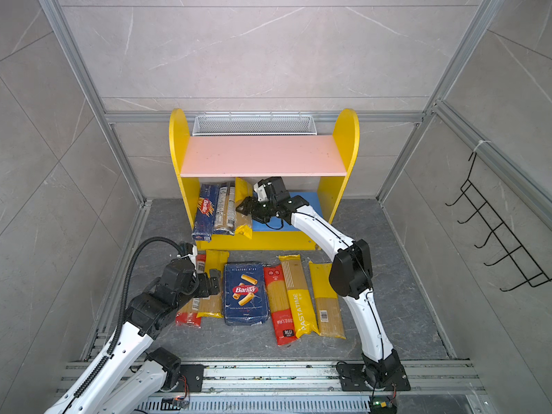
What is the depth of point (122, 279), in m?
0.985
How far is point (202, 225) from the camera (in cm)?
89.5
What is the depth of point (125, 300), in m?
0.494
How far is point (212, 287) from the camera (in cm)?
67.5
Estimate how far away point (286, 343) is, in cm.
80.4
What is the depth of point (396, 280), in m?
0.965
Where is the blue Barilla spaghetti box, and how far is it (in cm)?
(204, 220), 91.4 cm
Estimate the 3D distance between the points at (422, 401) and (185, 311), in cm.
75.2
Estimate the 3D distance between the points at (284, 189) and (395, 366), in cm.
56.3
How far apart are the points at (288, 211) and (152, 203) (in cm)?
77.7
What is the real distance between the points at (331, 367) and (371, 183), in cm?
83.5
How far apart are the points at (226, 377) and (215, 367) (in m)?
0.043
